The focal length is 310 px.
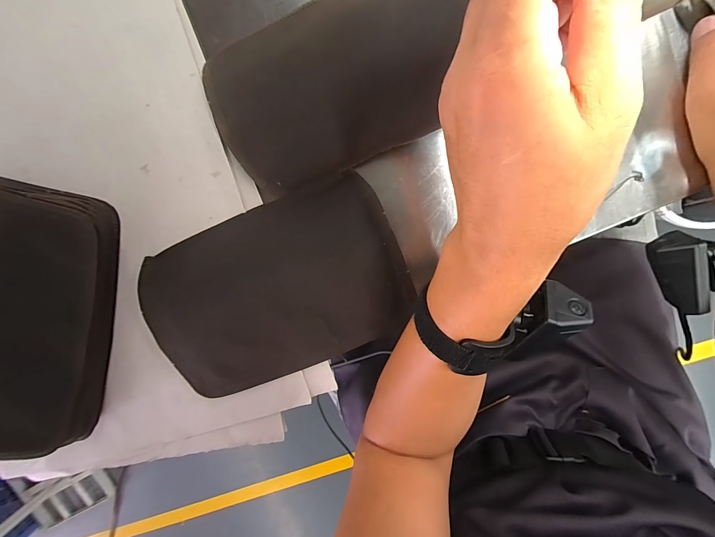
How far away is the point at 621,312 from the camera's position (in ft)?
1.267

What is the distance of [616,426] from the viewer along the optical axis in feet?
1.108

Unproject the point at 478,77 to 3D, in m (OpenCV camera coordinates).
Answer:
(0.043, -0.068, 0.111)

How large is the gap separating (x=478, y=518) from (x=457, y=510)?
0.018 metres

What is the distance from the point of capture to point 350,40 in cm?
22.4

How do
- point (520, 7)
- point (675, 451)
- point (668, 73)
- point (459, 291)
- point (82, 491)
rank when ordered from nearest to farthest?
point (520, 7) → point (459, 291) → point (668, 73) → point (675, 451) → point (82, 491)

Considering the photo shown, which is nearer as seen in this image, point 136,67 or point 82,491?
point 136,67

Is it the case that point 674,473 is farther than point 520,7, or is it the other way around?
point 674,473

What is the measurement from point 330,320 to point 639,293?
37.5cm

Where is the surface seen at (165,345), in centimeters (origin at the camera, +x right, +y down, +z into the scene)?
(-17.5, 7.0, 28.5)

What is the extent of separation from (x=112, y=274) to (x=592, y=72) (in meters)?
0.363

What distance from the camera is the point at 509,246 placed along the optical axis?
0.144 m

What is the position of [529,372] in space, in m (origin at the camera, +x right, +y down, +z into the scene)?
(0.209, 0.126, 0.380)

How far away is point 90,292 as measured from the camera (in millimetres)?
254

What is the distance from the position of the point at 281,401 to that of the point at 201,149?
0.240m

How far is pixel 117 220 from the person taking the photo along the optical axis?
0.939ft

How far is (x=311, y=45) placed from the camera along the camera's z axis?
0.227 m

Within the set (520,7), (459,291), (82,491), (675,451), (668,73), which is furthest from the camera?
(82,491)

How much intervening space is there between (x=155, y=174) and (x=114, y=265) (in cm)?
9.1

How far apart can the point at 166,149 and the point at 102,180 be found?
0.063m

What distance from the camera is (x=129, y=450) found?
12.81 inches

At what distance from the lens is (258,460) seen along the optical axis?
3.895 feet

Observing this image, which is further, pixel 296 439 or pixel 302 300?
pixel 296 439
